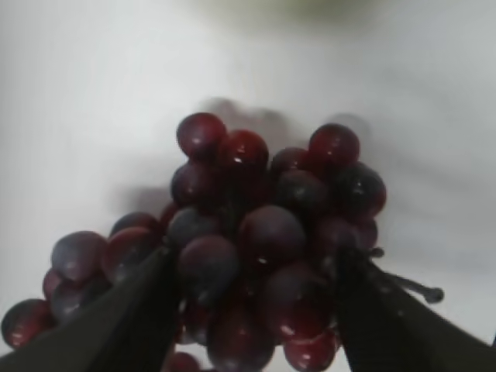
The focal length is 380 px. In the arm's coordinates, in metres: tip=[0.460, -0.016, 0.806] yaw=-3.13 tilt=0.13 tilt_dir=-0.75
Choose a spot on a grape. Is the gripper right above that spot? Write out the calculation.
Grape: at (256, 218)
Going straight down, the gripper lands at: (257, 278)
Gap right in the picture: about -0.001 m
Gap up in the picture: about 0.021 m
Picture right, in the arm's axes = (cos(yaw), sin(yaw)) = (cos(-3.13), sin(-3.13)) = (-1.000, -0.012)
Picture up, in the arm's axes = (-sin(yaw), cos(yaw)) = (0.012, -1.000)
Move = gap right * picture right + gap up * picture up = -0.001 * (-1.000, -0.012) + 0.021 * (0.012, -1.000) = (0.001, -0.021) m
Target = tip + move = (0.460, -0.016) + (0.001, -0.021) = (0.461, -0.037) m
Distance to move = sqrt(0.001^2 + (-0.021)^2) = 0.021 m
Lined up (within 0.02 m)? 0.021 >= 0.02, so no
